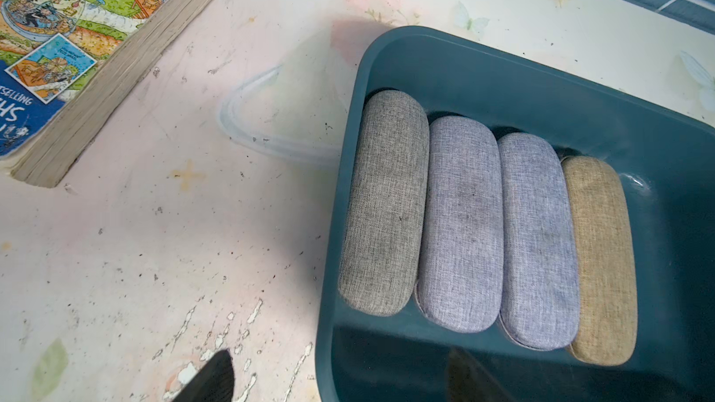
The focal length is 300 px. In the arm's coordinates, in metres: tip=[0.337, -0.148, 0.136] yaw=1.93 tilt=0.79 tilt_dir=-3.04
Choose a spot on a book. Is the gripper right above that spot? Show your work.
Book: pixel (60, 6)
Going straight down, the gripper lands at: (314, 322)
Offset right in the image ≈ -0.170 m
Offset up in the image ≈ 0.188 m
Image right, in the arm's axes = (cos(yaw), sin(yaw)) = (cos(1.93), sin(1.93)) = (-0.352, 0.936)
Image up, in the arm's axes = (-sin(yaw), cos(yaw)) = (-0.936, -0.352)
Move = offset right · image right + offset up · image up = -0.170 · (-0.352, 0.936) + 0.188 · (-0.936, -0.352) = (-0.116, -0.225) m
Goal = tip + move = (0.337, -0.148) + (-0.116, -0.225) = (0.221, -0.373) m
Length of the move = √((-0.116)² + (-0.225)²) = 0.253 m
Lined up (within 0.02 m)? 0.253 ≥ 0.02, so no
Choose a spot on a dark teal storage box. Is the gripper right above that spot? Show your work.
Dark teal storage box: pixel (388, 365)
Going straight down, the gripper lands at: (314, 322)
Offset right in the image ≈ 0.067 m
Offset up in the image ≈ -0.038 m
Image right, in the arm's axes = (cos(yaw), sin(yaw)) = (cos(1.93), sin(1.93)) = (-0.352, 0.936)
Image up, in the arm's axes = (-sin(yaw), cos(yaw)) = (-0.936, -0.352)
Move = offset right · image right + offset up · image up = 0.067 · (-0.352, 0.936) + (-0.038) · (-0.936, -0.352) = (0.012, 0.076) m
Goal = tip + move = (0.337, -0.148) + (0.012, 0.076) = (0.349, -0.072) m
Length of the move = √(0.012² + 0.076²) = 0.077 m
Lined up (within 0.02 m)? 0.077 ≥ 0.02, so no
